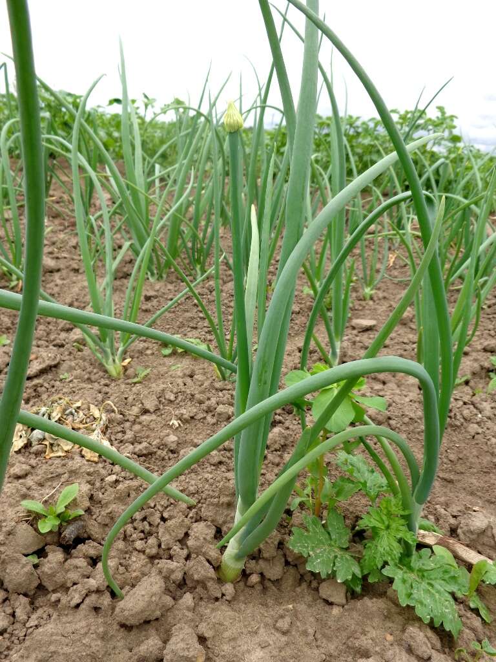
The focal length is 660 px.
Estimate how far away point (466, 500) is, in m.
0.588
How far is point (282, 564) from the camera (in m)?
0.508
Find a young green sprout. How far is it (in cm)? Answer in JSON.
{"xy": [55, 509], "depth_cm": 52.1}
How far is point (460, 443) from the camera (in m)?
0.661
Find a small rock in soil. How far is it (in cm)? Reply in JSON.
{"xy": [144, 602], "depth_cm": 45.9}
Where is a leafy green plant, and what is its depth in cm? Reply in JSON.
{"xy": [327, 396], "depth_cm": 47.3}
